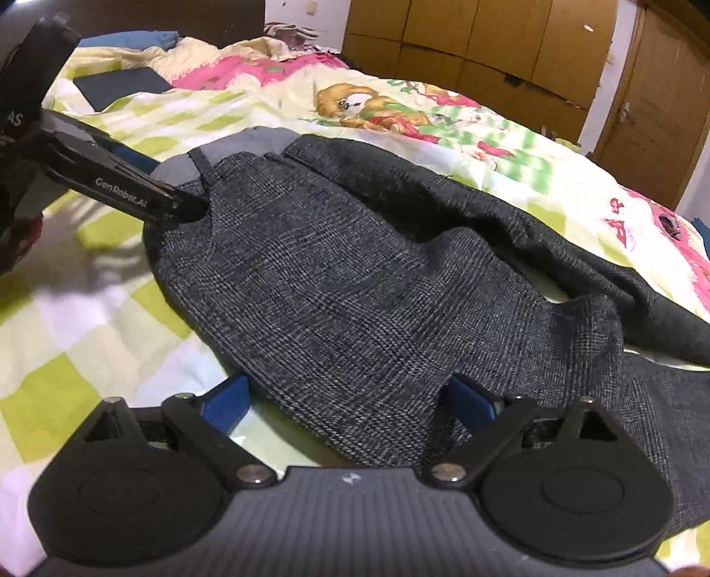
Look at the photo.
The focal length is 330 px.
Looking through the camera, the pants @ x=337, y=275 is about 8 inches away.
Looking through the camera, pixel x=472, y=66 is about 59 inches away.
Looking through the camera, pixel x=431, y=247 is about 9 inches away.
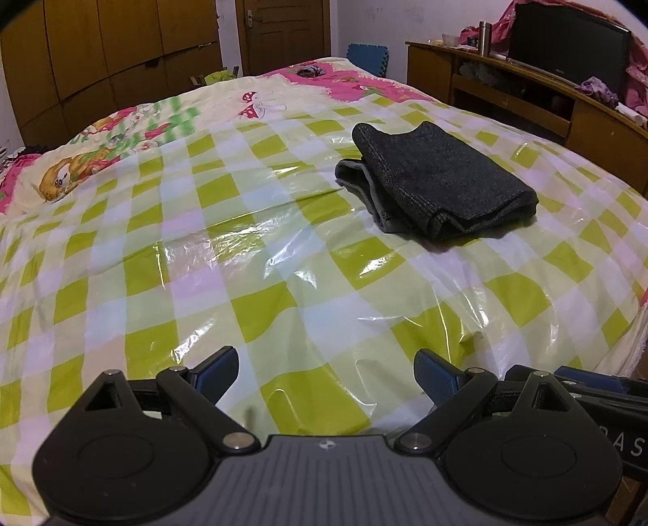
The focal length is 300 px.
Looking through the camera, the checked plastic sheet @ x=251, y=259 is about 12 inches away.
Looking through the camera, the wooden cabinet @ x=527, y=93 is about 32 inches away.
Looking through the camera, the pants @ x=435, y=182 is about 13 inches away.
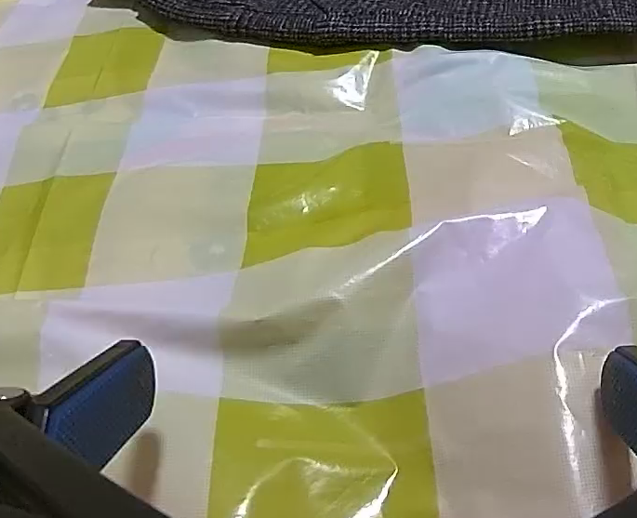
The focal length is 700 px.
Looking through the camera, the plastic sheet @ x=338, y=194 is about 9 inches away.
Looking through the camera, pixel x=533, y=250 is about 7 inches away.
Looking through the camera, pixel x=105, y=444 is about 5 inches away.
